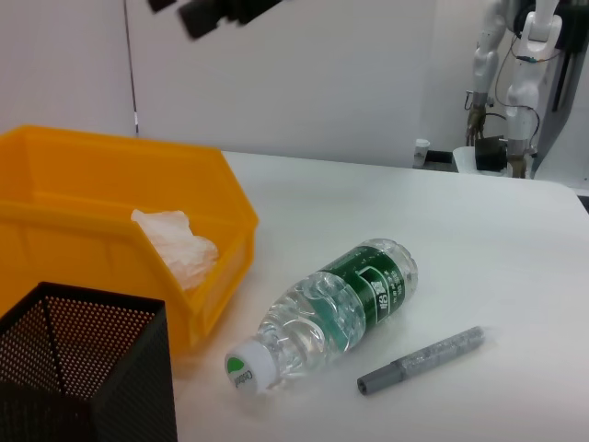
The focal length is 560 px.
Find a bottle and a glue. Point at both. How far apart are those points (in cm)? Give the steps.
Bottle: pixel (331, 308), depth ≈ 38.4 cm
Glue: pixel (424, 360), depth ≈ 40.3 cm
Gap in the image plane ≈ 7.8 cm
Depth gap = 40.3 - 38.4 = 1.9 cm
Distance = √(gap in the image plane² + depth gap²) = √(7.8² + 1.9²) = 8.0 cm
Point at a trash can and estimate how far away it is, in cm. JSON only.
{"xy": [109, 185], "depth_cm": 48.9}
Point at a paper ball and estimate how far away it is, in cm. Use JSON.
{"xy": [179, 243], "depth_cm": 44.8}
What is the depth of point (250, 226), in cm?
46.6
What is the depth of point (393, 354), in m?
0.424
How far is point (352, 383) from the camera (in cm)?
39.5
